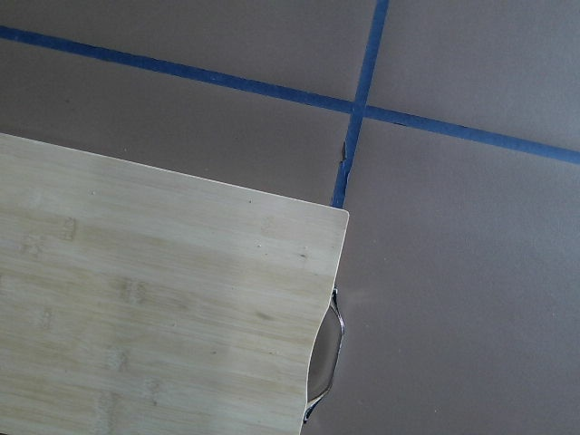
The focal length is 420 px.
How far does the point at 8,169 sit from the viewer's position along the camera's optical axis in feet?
1.116

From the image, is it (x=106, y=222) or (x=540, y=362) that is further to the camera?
(x=540, y=362)

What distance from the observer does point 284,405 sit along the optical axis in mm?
351

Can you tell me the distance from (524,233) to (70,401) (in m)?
0.411

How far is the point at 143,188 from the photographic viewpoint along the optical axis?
1.131 ft

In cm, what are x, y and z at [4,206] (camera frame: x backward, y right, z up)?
(-34.0, -23.3, 0.8)

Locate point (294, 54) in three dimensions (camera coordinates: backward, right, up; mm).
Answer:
(-355, 3, 137)

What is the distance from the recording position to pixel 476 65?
35.8 centimetres

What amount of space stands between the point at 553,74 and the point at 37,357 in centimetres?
49.7

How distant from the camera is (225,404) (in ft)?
1.147

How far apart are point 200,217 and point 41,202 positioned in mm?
130

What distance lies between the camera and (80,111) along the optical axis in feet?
1.155

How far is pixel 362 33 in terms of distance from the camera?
356mm

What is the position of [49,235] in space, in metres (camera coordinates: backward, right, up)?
(-0.342, -0.197, -0.016)

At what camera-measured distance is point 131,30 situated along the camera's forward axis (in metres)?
0.352

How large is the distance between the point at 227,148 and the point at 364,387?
0.237 meters

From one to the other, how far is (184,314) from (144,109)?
0.574ft

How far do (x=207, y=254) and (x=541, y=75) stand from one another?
0.323 meters

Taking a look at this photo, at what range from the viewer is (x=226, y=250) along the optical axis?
346 mm
